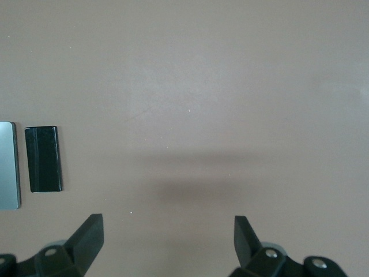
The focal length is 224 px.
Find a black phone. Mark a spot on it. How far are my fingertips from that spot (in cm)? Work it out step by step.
Where the fingertips would meet: pixel (170, 220), depth ≈ 16.4 cm
Black phone: pixel (44, 158), depth ≈ 52.6 cm
Forward = object depth - fingertip depth = 52.6 - 16.4 = 36.2 cm
Right of the fingertips ≈ -32.6 cm
Down from the fingertips ≈ -1.3 cm
Straight-line distance = √(forward² + right² + down²) = √(36.2² + (-32.6)² + (-1.3)²) = 48.7 cm
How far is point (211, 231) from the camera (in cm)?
55.0
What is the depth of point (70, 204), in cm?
54.2
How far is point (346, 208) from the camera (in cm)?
54.6
